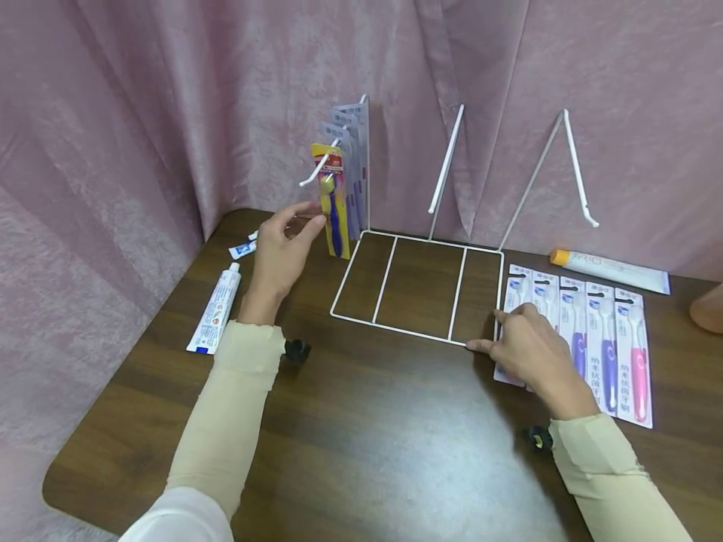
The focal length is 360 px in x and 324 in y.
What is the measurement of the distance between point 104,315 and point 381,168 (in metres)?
0.48

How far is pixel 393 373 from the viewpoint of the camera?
1.776ft

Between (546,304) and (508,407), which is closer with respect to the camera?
(508,407)

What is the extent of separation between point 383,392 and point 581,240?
1.357ft

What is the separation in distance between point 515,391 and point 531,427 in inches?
2.37

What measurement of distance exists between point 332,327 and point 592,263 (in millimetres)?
439

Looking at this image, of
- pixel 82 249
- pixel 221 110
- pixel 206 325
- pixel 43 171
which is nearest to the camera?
pixel 43 171

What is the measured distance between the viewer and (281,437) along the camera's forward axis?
1.590ft

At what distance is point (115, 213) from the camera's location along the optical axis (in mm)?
487

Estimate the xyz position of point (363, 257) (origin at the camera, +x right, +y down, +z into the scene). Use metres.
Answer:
(0.003, -0.027, 0.669)

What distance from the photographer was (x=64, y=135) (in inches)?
15.28

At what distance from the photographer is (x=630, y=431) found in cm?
48.3

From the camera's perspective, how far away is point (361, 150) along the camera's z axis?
0.47m

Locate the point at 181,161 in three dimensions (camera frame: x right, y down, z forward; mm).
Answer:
(-302, -203, 586)

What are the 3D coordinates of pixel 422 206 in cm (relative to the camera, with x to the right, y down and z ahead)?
(10.2, -12.2, 62.5)

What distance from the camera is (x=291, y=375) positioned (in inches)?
21.18

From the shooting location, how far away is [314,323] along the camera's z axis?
58.7 centimetres

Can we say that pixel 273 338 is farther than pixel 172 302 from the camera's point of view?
No

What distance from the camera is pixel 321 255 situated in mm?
677

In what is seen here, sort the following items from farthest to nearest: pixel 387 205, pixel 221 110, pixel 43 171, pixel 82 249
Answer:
pixel 387 205 → pixel 221 110 → pixel 82 249 → pixel 43 171

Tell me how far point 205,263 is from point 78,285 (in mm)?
245

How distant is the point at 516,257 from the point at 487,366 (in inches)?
9.12

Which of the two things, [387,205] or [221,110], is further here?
[387,205]
